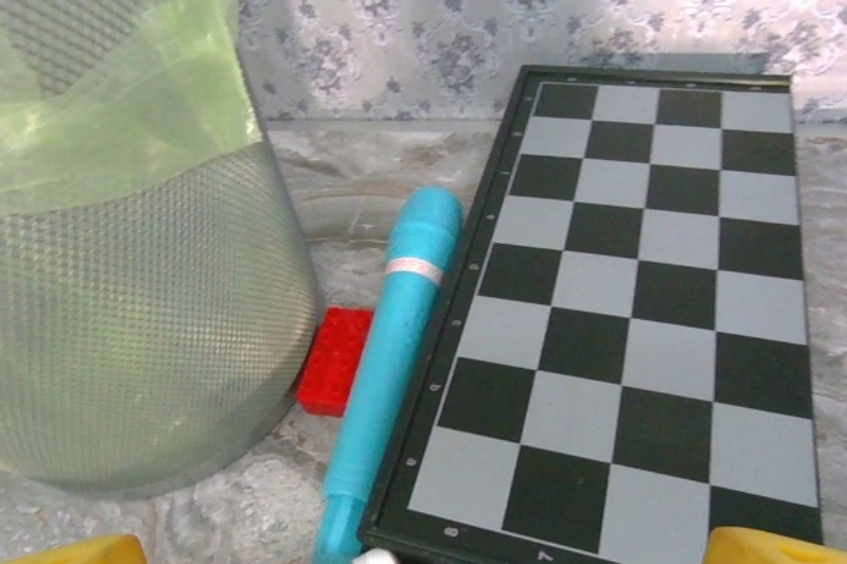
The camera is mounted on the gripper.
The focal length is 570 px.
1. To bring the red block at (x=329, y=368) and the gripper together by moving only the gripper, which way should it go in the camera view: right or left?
left
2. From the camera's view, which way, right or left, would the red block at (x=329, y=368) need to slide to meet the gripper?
right
